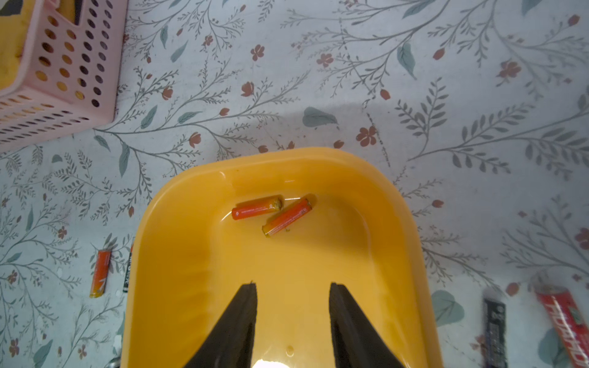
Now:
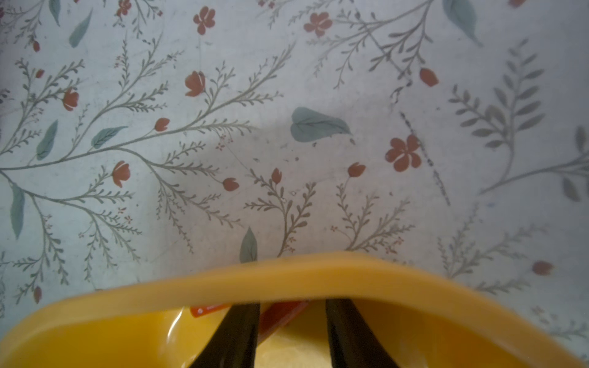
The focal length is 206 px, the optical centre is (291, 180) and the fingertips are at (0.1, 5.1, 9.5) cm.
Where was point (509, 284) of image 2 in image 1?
[418, 212]
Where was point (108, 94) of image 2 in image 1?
[191, 91]
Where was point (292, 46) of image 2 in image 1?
[308, 71]
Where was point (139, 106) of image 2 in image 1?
[211, 100]
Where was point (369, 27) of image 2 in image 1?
[354, 64]
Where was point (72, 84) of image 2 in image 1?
[169, 84]
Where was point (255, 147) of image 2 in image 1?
[280, 128]
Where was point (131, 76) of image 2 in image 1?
[208, 81]
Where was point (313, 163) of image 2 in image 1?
[314, 139]
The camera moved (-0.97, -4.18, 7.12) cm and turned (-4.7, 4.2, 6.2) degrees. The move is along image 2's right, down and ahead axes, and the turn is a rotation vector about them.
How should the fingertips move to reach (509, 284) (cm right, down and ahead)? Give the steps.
In image 1: (418, 212)
Lens distortion: small
Corrected for the turn = (418, 212) rotated by (4.7, -4.2, -6.2) degrees = (399, 182)
Shift in x = 399 - 509 = -110 px
Pixels from centre = 399 - 291 = 108 px
Depth = (focal length * move right - pixels from centre * move ahead) / shift = (206 * (-0.97) - 108 * 7.12) / (-110) = (-199.82 - 768.96) / (-110) = -968.78 / (-110) = 8.8 cm
Right of the camera: about 9.3 cm
Down from the camera: about 4.2 cm
From the fingertips = (right, down, depth) - fingertips = (9.3, 4.2, 8.8) - (0.1, 5.1, 9.5) = (9.2, -0.9, -0.7) cm
Between the fingers? no
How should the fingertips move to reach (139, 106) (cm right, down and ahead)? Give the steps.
In image 1: (211, 100)
Lens distortion: small
Corrected for the turn = (211, 100) rotated by (4.7, -4.2, -6.2) degrees = (180, 87)
Shift in x = 180 - 139 = 41 px
Pixels from centre = 180 - 291 = -111 px
Depth = (focal length * move right - pixels from centre * move ahead) / shift = (206 * (-0.97) - (-111) * 7.12) / 41 = (-199.82 - (-790.32)) / 41 = 590.5 / 41 = 14.4 cm
Right of the camera: about -10.7 cm
Down from the camera: about -4.8 cm
From the fingertips = (right, down, depth) - fingertips = (-10.7, -4.8, 14.4) - (0.1, 5.1, 9.5) = (-10.8, -9.9, 4.9) cm
Between the fingers? no
